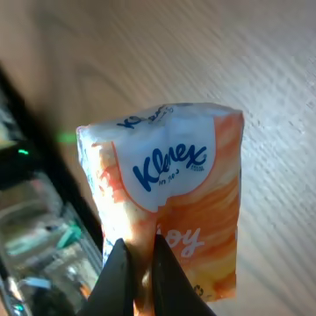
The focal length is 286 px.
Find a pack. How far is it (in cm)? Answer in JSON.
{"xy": [174, 197], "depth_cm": 9.1}
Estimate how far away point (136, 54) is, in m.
0.221
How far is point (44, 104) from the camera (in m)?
0.399
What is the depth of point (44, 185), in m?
0.437
